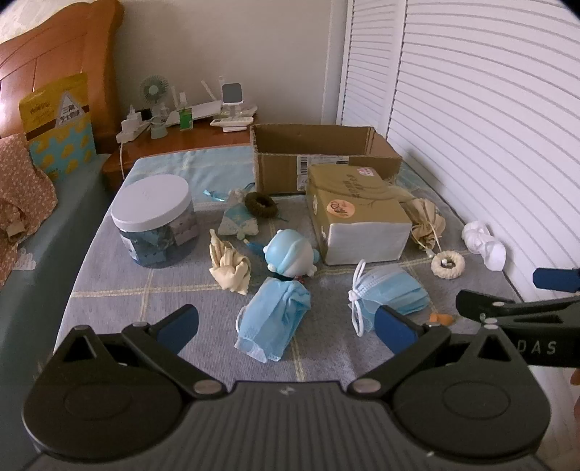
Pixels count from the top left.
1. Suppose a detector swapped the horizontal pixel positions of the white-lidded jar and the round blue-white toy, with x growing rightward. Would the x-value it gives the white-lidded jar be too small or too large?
Too large.
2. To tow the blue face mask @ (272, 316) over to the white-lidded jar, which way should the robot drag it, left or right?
Left.
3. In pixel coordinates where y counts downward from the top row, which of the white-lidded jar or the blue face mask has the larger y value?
The blue face mask.
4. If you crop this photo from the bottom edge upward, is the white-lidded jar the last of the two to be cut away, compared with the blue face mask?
Yes.
